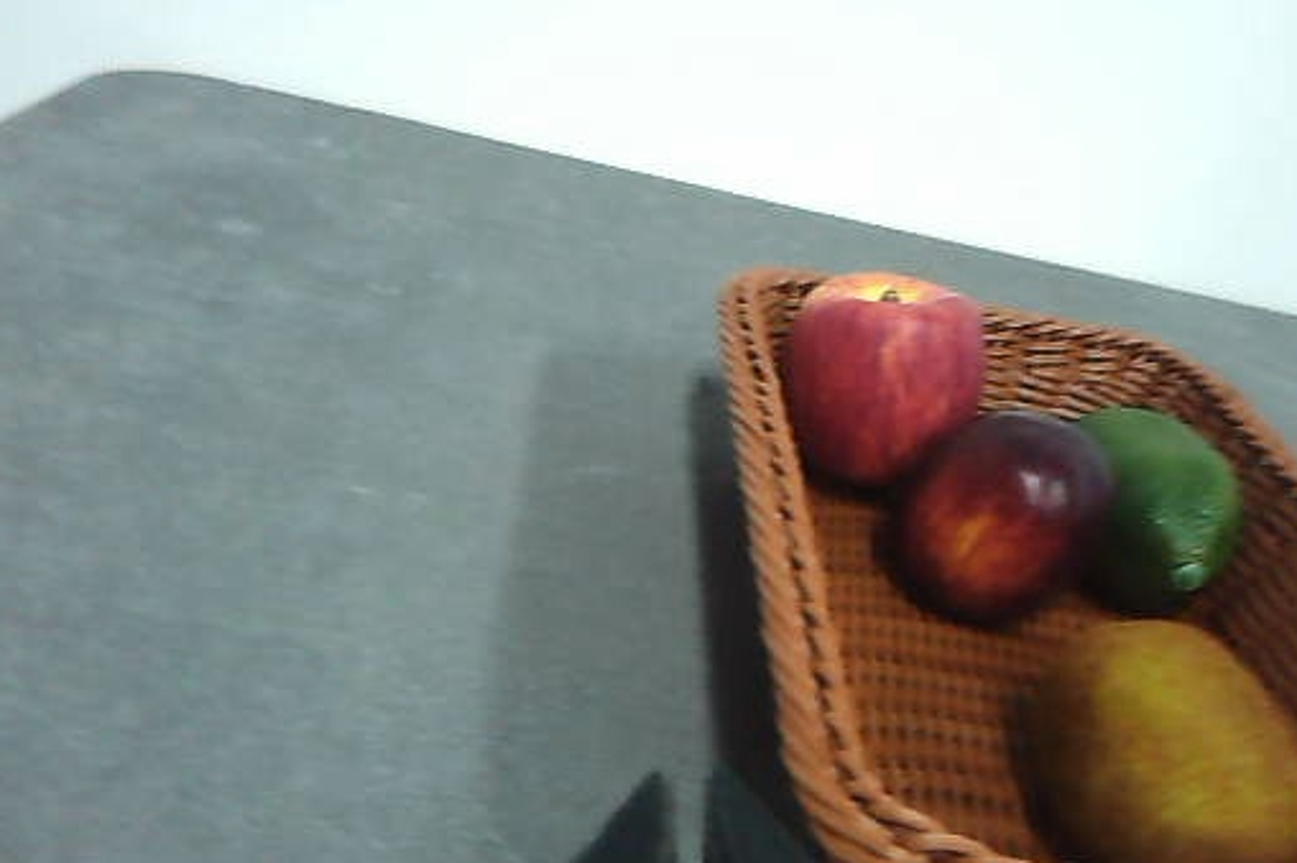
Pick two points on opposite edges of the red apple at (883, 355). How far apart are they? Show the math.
True size ≈ 7.2 cm
Edges: (883, 274), (883, 486)
Apparent size = 486 − 274 = 212 px
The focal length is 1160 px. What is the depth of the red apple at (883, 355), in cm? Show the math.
Distance from the camera = focal length × true size / apparent size = 1160 × 7.2 / 212 = 39.4 cm
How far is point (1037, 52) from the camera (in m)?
0.670
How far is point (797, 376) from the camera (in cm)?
38.9
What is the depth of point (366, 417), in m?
0.397
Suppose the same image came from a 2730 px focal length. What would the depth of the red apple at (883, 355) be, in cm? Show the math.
Distance from the camera = focal length × true size / apparent size = 2730 × 7.2 / 212 = 92.7 cm
